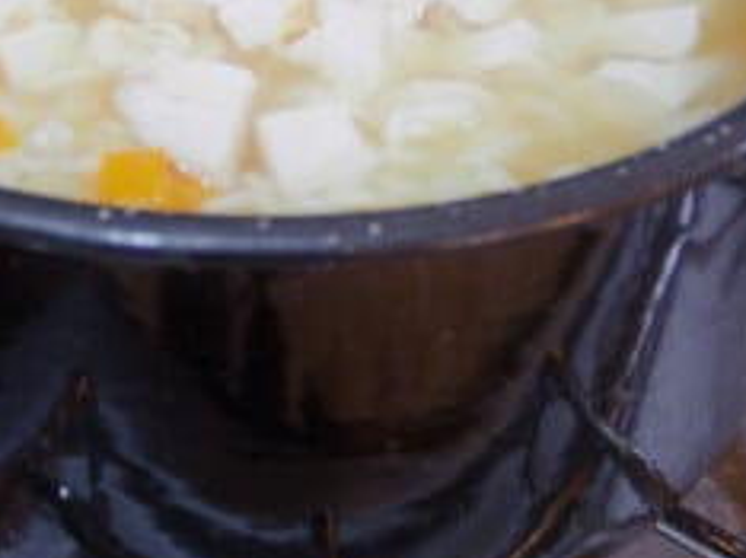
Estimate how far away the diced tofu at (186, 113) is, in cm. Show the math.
Endpoints: (115, 99), (254, 99)
True span ≈ 2.0 cm
Span in pixels = 254 - 115 = 139 px
Focal length ≈ 2970 px
Depth = focal length * true span / span in pixels = 2970 * 2.0 / 139 = 42.7 cm
